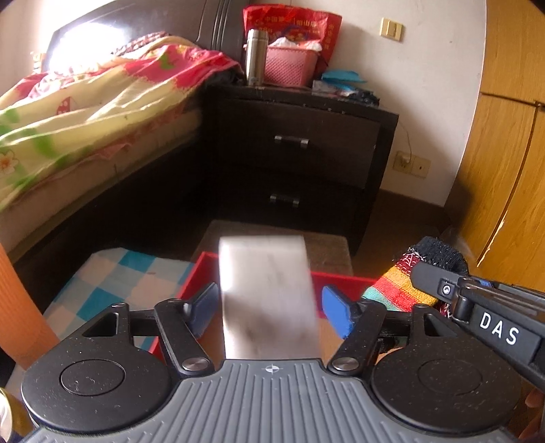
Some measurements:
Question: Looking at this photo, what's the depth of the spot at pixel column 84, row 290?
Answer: 0.280 m

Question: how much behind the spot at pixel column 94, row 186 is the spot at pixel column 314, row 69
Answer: 0.382 m

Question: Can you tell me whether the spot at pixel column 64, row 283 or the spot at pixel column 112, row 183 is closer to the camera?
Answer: the spot at pixel column 64, row 283

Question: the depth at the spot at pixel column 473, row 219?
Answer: 0.724 m

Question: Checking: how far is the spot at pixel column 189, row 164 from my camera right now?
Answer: 0.681 m

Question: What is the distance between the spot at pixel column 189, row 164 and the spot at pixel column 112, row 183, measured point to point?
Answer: 0.294 m

